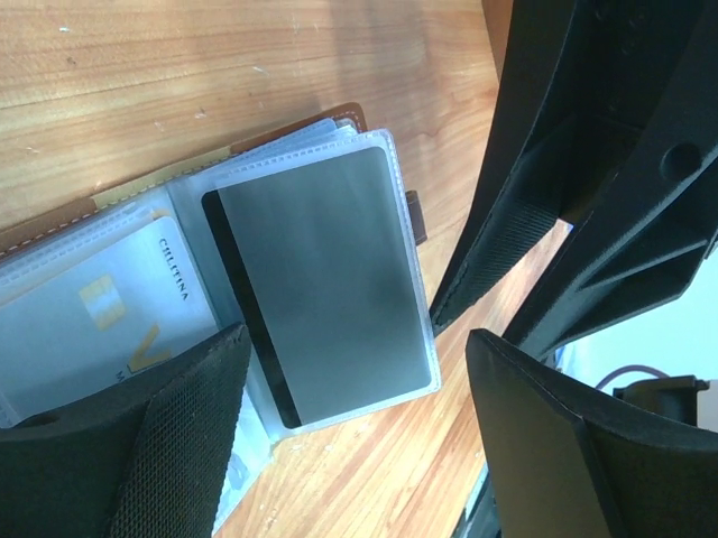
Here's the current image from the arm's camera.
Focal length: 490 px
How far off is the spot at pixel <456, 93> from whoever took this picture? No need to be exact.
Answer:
~31cm
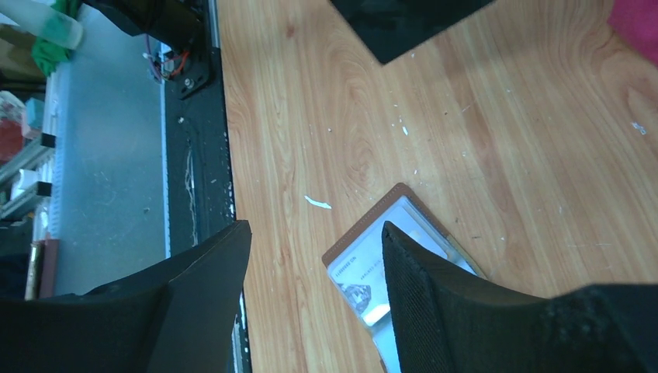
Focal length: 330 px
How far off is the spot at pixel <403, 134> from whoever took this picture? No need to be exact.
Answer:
~29cm
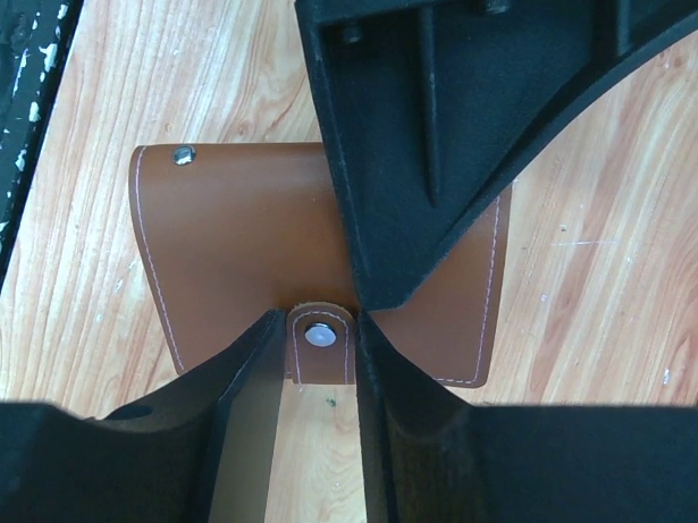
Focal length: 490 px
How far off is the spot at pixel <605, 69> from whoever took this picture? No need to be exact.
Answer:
~10cm
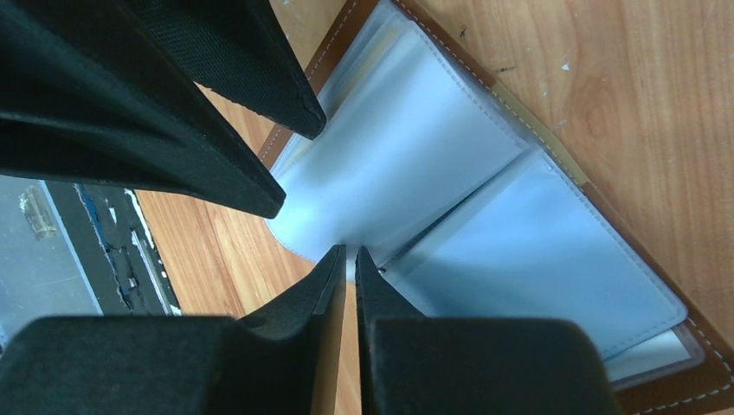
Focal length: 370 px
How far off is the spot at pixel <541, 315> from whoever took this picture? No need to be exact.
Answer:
~11cm
